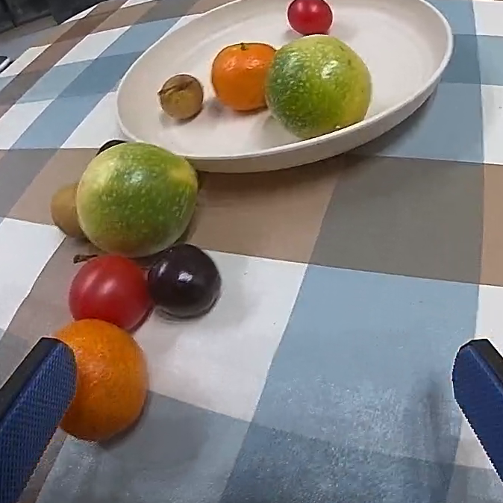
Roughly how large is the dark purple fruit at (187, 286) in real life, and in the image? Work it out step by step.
Real size: about 3.0 cm
Edges: (164, 250), (204, 313)
Size in pixels = sqrt((204 - 164)^2 + (313 - 250)^2) = 75 px
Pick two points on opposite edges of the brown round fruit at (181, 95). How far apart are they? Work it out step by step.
Real size: about 2.9 cm
Edges: (177, 74), (186, 119)
Size in pixels = sqrt((186 - 177)^2 + (119 - 74)^2) = 46 px
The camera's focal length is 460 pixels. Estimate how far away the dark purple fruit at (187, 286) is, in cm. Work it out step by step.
Distance = focal length * real size / size in pixels = 460 * 3.0 / 75 = 18.4 cm
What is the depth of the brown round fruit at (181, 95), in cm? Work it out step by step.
Distance = focal length * real size / size in pixels = 460 * 2.9 / 46 = 29.0 cm
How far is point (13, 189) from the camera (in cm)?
30.6
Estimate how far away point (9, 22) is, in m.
3.039
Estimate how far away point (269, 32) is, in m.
0.346
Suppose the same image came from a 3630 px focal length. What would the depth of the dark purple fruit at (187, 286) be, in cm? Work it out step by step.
Distance = focal length * real size / size in pixels = 3630 * 3.0 / 75 = 145.2 cm
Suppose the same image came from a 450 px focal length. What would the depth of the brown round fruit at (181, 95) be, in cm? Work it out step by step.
Distance = focal length * real size / size in pixels = 450 * 2.9 / 46 = 28.4 cm
